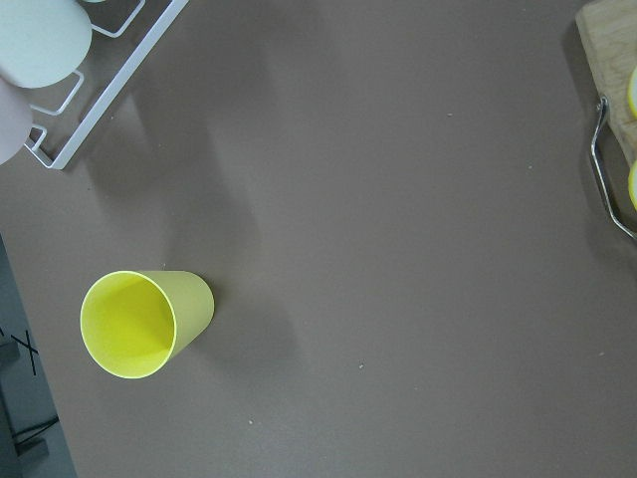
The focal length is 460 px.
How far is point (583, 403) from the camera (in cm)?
33.6
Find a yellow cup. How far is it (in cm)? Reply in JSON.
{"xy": [139, 321], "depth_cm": 38.3}
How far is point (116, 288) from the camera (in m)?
0.357
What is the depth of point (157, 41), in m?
0.397
